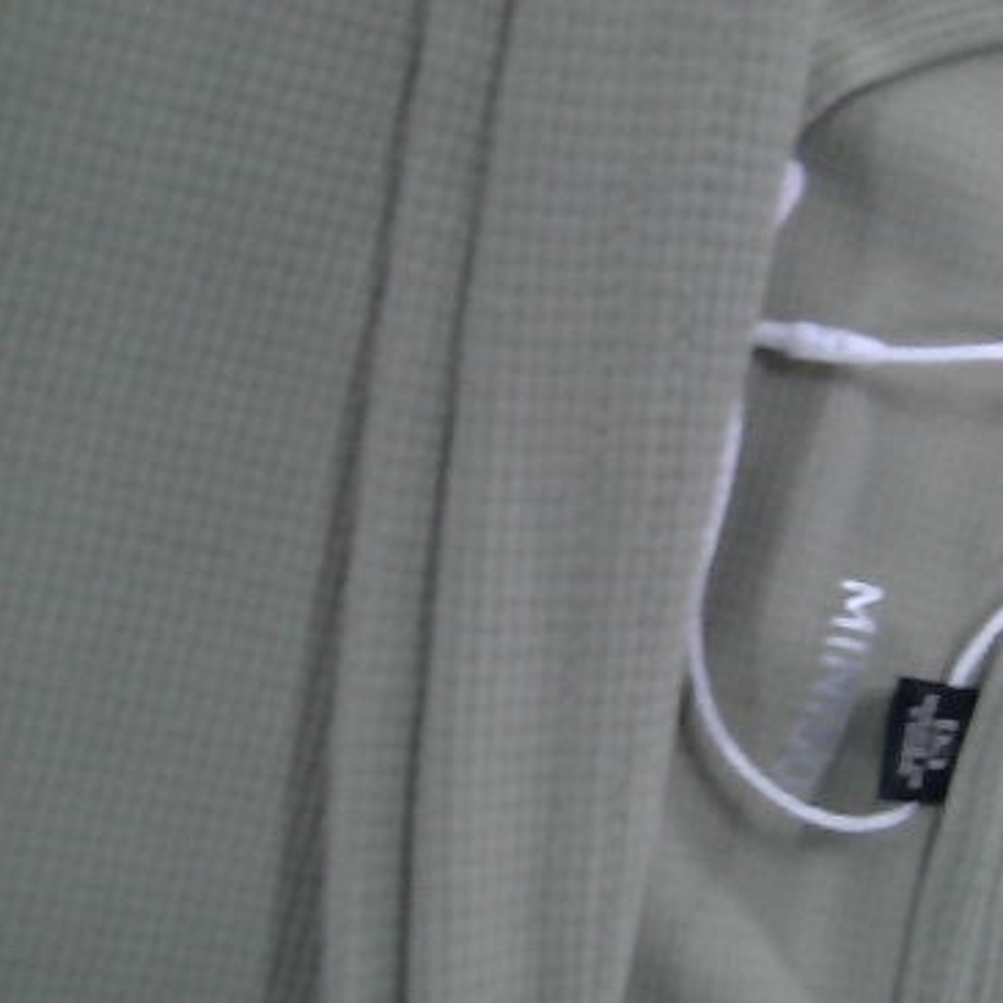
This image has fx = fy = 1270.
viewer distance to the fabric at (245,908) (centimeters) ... 13.7
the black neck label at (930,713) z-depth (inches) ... 5.9
